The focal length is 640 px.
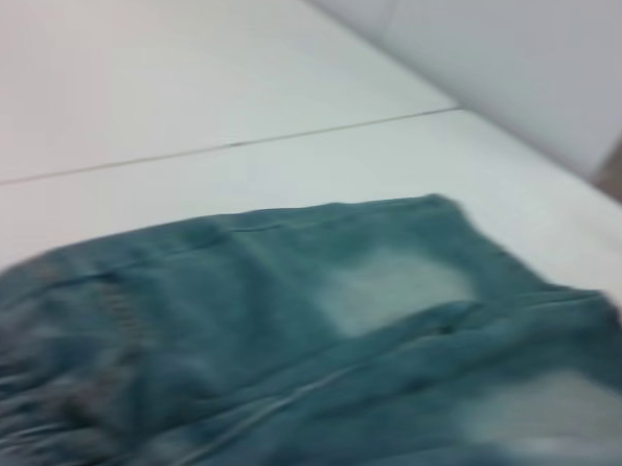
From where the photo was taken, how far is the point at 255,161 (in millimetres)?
570

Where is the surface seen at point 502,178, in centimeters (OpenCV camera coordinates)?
(22.7, -6.5, 76.1)

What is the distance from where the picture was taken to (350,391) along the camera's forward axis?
1.222 feet

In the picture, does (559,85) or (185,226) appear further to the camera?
(559,85)

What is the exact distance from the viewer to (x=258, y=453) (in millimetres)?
317

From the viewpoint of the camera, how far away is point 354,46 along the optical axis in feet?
3.189

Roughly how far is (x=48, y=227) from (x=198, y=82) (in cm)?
30.3

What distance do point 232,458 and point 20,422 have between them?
0.322ft

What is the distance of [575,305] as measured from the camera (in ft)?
1.684

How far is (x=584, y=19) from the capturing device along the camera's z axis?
0.827m

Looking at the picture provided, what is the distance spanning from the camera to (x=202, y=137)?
56.9 cm

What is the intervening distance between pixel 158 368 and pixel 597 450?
28.6 centimetres

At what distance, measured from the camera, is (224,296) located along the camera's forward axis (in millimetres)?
399

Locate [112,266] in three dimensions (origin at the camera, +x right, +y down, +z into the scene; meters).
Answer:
(-0.120, 0.021, 0.385)

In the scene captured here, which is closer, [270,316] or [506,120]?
[270,316]

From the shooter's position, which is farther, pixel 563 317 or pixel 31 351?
pixel 563 317

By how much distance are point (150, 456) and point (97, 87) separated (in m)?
0.377

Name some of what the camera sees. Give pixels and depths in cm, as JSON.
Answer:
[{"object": "shorts", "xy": [345, 347], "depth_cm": 40.3}]
